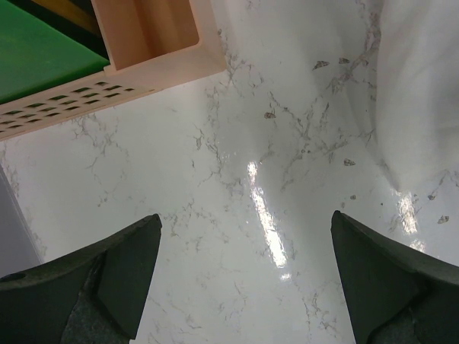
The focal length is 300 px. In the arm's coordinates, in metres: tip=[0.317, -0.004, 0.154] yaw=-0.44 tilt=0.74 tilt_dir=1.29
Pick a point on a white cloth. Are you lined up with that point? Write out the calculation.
White cloth: at (431, 68)
Spot straight below the gripper: (266, 181)
Error right in the image ≈ 0.139 m
Error up in the image ≈ 0.100 m
Image right, in the arm's axes = (cos(yaw), sin(yaw)) = (cos(-0.44), sin(-0.44)) = (0.905, -0.426)
Image up, in the arm's axes = (-sin(yaw), cos(yaw)) = (0.426, 0.905)
Move = error right · image right + error up · image up = 0.139 · (0.905, -0.426) + 0.100 · (0.426, 0.905) = (0.168, 0.031) m
Target = tip + move = (0.317, -0.004) + (0.168, 0.031) = (0.485, 0.027) m
Length of the move = √(0.168² + 0.031²) = 0.171 m
Lined up (within 0.02 m)? 0.171 ≥ 0.02, so no
